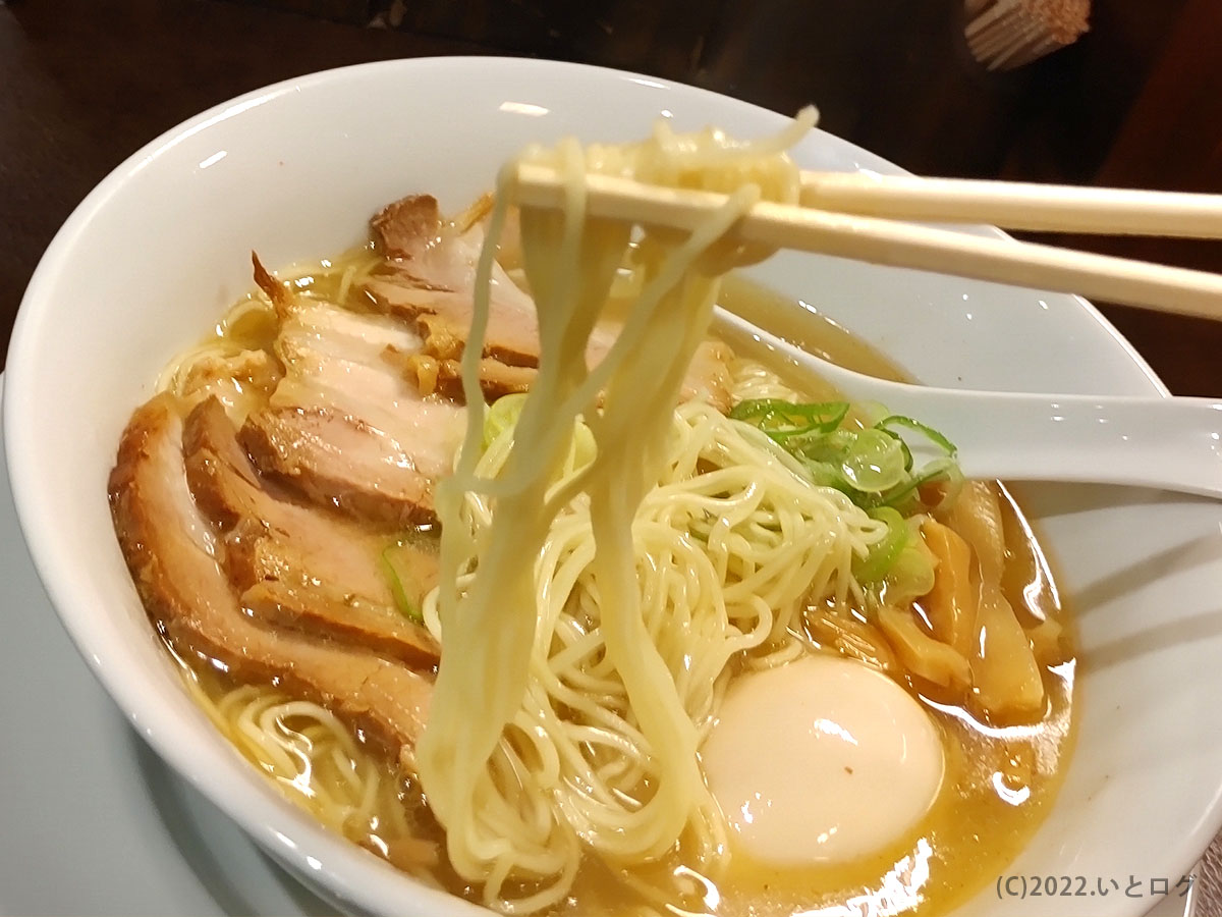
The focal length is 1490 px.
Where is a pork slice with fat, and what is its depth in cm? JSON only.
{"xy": [215, 604], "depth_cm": 26.9}
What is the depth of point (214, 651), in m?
0.265
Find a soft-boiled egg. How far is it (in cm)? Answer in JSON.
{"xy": [820, 763], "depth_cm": 28.0}
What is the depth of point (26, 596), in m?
0.278
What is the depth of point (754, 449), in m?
0.318
